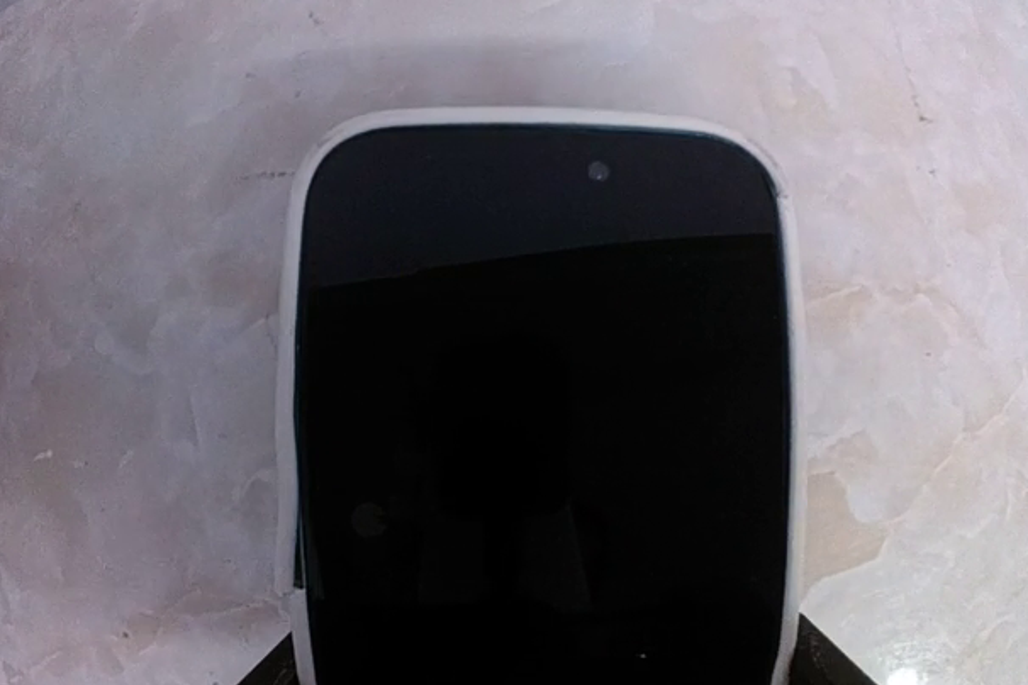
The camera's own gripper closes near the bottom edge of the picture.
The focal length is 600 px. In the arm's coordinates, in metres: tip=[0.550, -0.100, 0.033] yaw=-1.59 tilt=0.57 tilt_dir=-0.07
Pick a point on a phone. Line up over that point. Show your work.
Phone: pixel (538, 563)
Going straight down, the gripper lands at: (545, 656)
Gap right in the picture ~ -0.001 m
Gap up in the picture ~ 0.021 m
Picture right, in the arm's axes = (cos(yaw), sin(yaw)) = (cos(-1.59), sin(-1.59)) = (-0.019, -1.000)
Picture up, in the arm's axes = (-sin(yaw), cos(yaw)) = (1.000, -0.019)
Move = gap right * picture right + gap up * picture up = -0.001 * (-0.019, -1.000) + 0.021 * (1.000, -0.019) = (0.021, 0.001) m
Target = tip + move = (0.550, -0.100) + (0.021, 0.001) = (0.571, -0.099) m
Distance to move = sqrt(0.021**2 + 0.001**2) = 0.021 m
Already lined up (within 0.02 m)? 0.021 >= 0.02, so no
